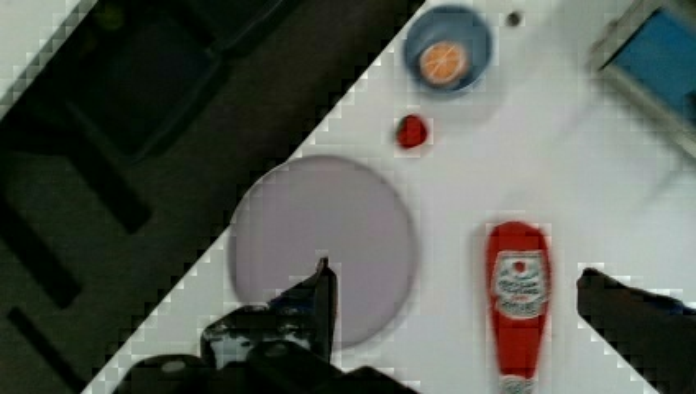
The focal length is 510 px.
<question>Order the point at column 265, row 371 and the point at column 645, row 366 by distance to the camera: which is closest?</question>
<answer>The point at column 265, row 371</answer>
<question>From the camera, how far is the point at column 312, row 340? Roughly is fine.</question>
<answer>4in</answer>
<question>the depth at the point at column 299, row 327? Roughly is fine.</question>
<answer>5in</answer>
<question>Please report the distance between the lens and the point at column 654, row 322. Roughly is fine.</question>
<answer>5in</answer>
